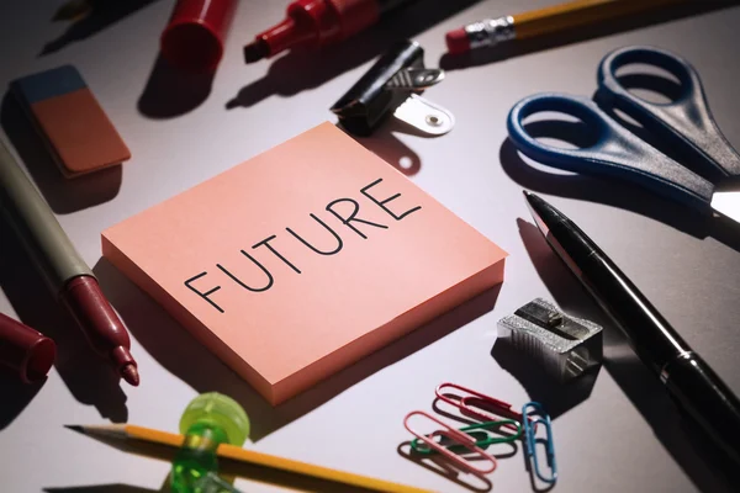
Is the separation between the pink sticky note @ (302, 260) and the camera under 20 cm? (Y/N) N.
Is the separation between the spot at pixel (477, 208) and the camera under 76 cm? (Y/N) Y.
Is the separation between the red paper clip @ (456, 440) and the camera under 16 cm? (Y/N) N.
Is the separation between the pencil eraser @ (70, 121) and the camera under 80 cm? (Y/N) Y.
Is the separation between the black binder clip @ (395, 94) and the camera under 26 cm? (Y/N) N.
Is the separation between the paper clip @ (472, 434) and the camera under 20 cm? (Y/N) N.
